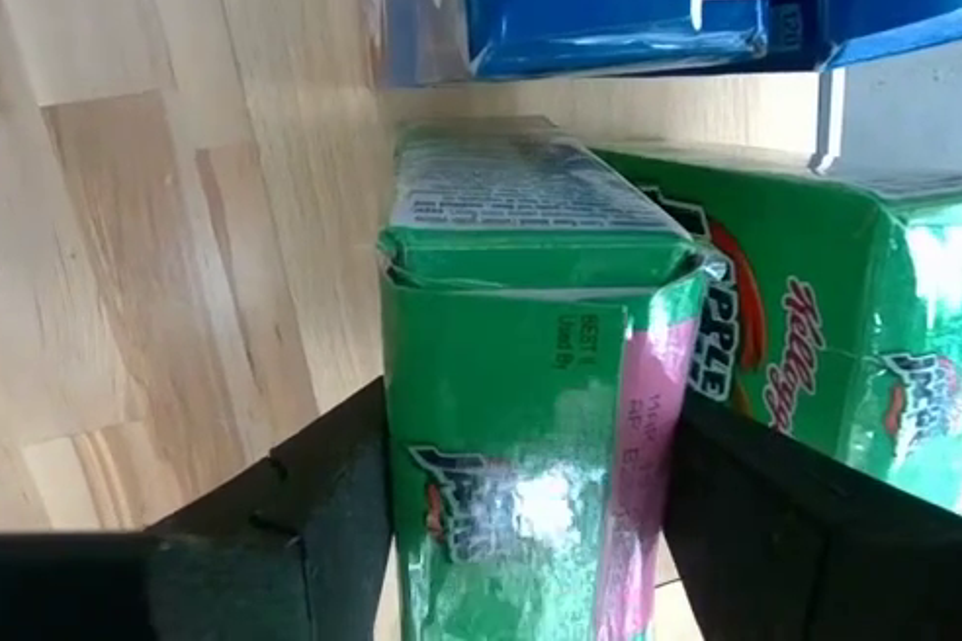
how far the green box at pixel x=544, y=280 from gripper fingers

4.0 cm

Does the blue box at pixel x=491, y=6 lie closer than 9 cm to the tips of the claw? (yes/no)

yes

